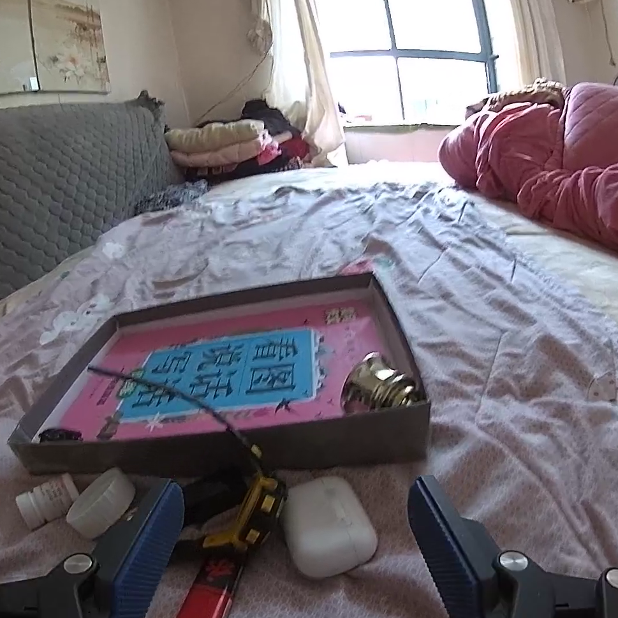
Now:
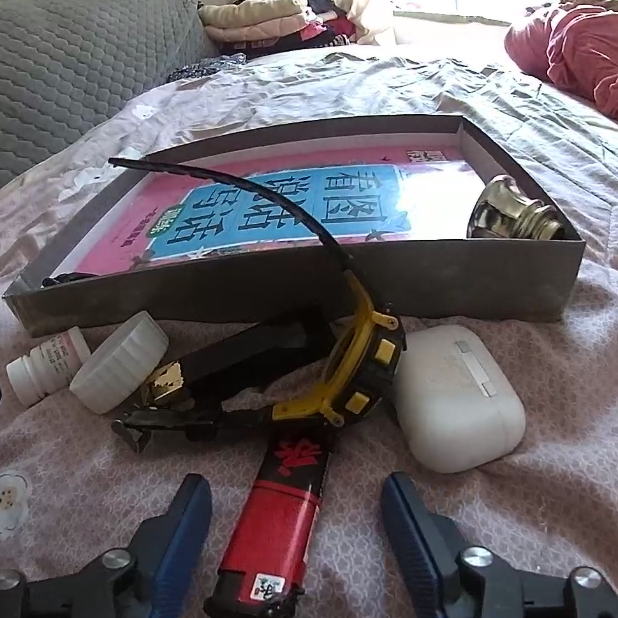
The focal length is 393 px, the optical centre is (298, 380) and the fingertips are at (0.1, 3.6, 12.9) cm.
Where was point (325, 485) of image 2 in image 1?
[237, 587]
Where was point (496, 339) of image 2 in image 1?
[364, 482]
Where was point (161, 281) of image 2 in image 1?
[125, 448]
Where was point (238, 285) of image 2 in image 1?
[180, 454]
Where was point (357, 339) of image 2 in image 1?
[251, 495]
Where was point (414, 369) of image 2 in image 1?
[296, 511]
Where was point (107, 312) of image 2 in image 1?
[89, 463]
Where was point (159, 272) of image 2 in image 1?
[123, 442]
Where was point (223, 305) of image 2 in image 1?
[172, 466]
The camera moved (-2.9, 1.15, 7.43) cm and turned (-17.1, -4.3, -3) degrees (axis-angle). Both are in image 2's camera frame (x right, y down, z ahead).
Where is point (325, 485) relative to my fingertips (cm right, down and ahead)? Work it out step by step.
In image 1: (237, 587)
Lens distortion: too large to triangulate
Depth by eye ≈ 12.5 cm
Right of the camera = (x - centre x) · depth / focal length = (325 - 298) · 12.5 / 393 = 0.9 cm
Down from the camera = (y - centre y) · depth / focal length = (485 - 380) · 12.5 / 393 = 3.3 cm
From the fingertips = (right, down, depth) - fingertips = (0.9, 3.3, 12.5) - (0.1, 3.6, 12.9) = (0.8, -0.3, -0.4) cm
Between the fingers? yes
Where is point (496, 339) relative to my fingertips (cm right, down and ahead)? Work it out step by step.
In image 1: (364, 482)
Lens distortion: too large to triangulate
Depth by eye ≈ 14.7 cm
Right of the camera ≈ 8.2 cm
Down from the camera ≈ -1.7 cm
From the fingertips = (right, down, depth) - fingertips = (8.2, -1.7, 14.7) - (0.1, 3.6, 12.9) = (8.1, -5.3, 1.8) cm
Between the fingers? no
